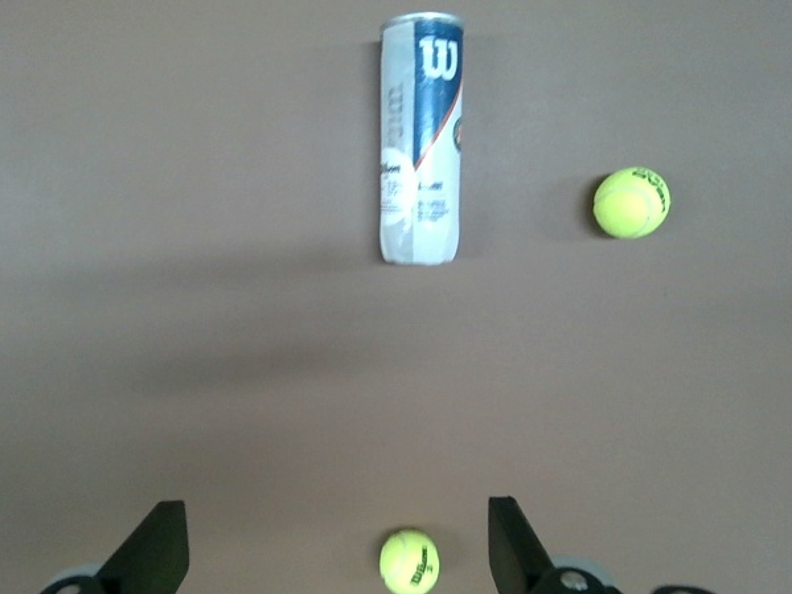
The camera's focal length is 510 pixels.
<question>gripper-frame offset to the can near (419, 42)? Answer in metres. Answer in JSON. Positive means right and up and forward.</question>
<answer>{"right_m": 0.054, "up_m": 0.260, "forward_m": 0.295}</answer>
